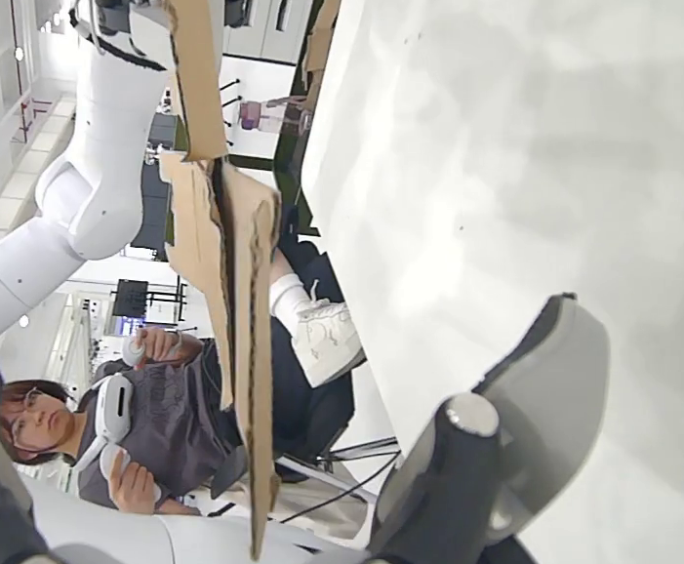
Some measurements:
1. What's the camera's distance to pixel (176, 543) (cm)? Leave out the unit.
44.2
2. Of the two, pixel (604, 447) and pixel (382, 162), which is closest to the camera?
pixel (604, 447)
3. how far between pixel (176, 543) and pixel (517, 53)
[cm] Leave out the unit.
50.3
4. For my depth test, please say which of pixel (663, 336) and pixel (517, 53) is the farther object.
pixel (517, 53)
